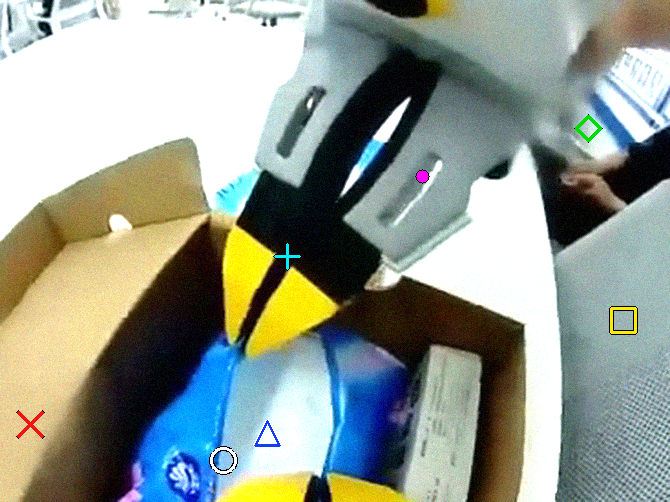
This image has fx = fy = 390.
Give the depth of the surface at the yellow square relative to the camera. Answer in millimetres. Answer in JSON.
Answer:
{"estimate_mm": 249}
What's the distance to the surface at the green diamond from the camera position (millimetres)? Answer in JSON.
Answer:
{"estimate_mm": 2349}
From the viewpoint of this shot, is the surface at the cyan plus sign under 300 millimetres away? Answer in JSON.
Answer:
{"estimate": true}
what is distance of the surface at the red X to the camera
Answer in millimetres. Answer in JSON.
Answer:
{"estimate_mm": 95}
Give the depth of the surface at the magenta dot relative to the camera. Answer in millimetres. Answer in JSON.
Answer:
{"estimate_mm": 112}
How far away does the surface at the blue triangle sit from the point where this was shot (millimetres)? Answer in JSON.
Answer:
{"estimate_mm": 121}
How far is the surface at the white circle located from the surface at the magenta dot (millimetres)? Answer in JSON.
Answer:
{"estimate_mm": 116}
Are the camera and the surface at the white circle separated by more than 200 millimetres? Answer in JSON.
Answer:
{"estimate": false}
